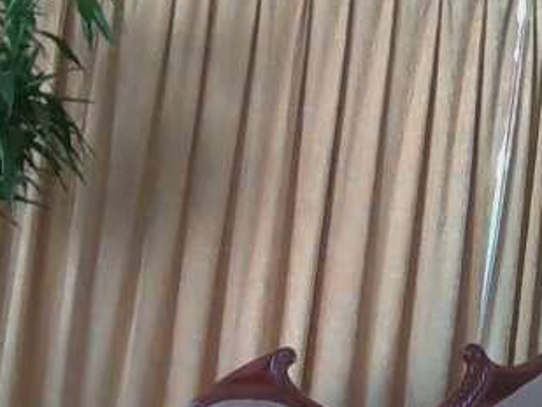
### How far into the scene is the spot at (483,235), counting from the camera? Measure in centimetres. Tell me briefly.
From the lens, the spot at (483,235) is about 253.7 centimetres away.

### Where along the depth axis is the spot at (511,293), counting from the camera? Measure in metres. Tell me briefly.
The spot at (511,293) has a depth from the camera of 2.507 metres.

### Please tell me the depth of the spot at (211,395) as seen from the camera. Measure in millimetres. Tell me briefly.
The distance between the lens and the spot at (211,395) is 1975 millimetres.

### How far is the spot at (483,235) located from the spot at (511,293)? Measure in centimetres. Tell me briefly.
The distance separating the spot at (483,235) and the spot at (511,293) is roughly 24.0 centimetres.

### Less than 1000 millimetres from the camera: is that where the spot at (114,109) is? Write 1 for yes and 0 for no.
0

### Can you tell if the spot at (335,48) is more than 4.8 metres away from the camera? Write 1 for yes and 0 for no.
0

